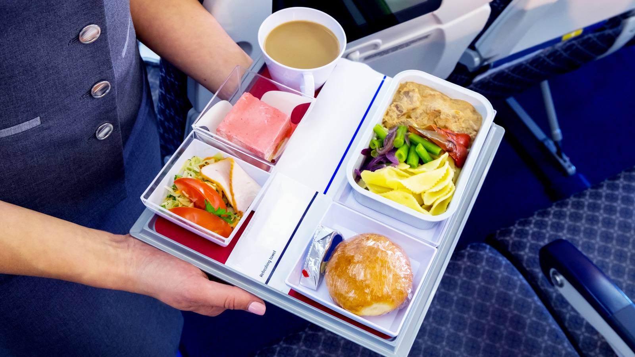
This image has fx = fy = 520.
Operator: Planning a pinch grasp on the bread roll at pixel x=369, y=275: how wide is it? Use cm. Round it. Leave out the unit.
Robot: 8
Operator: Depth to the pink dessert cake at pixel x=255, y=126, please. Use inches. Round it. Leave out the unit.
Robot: 21
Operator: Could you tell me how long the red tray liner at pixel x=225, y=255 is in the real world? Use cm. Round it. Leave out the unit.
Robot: 25
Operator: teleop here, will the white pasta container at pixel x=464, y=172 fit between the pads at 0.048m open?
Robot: Nope.
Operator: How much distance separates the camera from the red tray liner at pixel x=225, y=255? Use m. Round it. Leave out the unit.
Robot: 0.50
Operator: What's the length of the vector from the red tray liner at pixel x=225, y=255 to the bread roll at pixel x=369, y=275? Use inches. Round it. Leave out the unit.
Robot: 5
